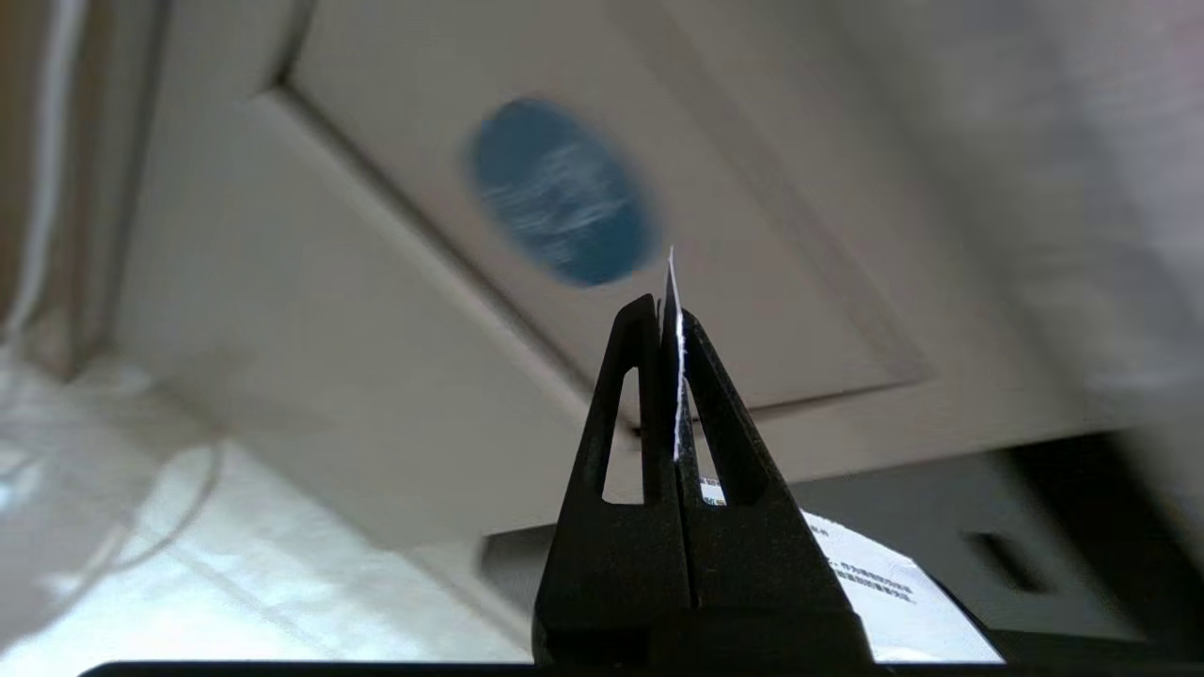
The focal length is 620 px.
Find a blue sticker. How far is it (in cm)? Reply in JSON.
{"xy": [558, 191], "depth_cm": 28.8}
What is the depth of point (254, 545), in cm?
73.9
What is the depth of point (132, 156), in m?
0.389
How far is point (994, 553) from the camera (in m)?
0.426
